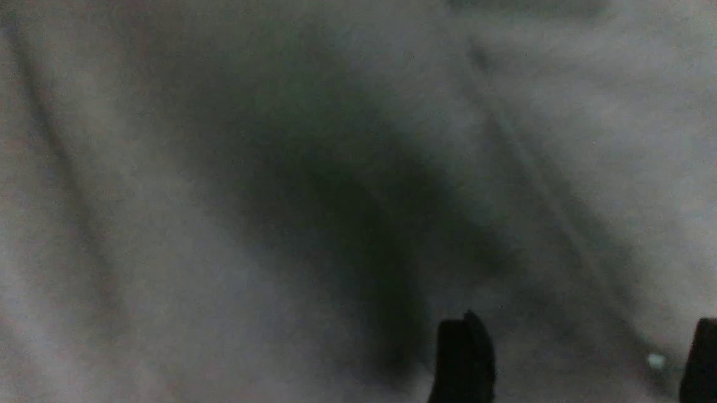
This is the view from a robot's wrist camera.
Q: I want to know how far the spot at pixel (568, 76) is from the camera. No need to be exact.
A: It's about 13 cm away.
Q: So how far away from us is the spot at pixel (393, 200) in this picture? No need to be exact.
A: 13 cm, roughly.
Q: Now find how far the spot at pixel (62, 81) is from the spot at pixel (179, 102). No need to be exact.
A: Best guess: 3 cm.
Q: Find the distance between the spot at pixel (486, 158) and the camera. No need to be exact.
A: Estimated at 13 cm.
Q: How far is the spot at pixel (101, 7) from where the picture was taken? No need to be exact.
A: I'd estimate 13 cm.
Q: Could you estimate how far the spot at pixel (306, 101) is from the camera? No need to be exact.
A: 13 cm.
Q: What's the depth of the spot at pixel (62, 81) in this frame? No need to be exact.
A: About 14 cm.
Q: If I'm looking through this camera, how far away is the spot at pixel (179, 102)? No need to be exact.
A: Around 13 cm.
